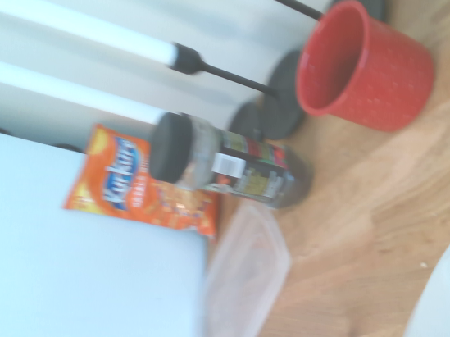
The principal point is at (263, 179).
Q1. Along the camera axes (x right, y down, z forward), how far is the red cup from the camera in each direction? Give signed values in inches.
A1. 2.9, -3.2, 14.0

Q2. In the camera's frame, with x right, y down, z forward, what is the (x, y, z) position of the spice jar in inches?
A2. -1.4, -0.7, 18.1

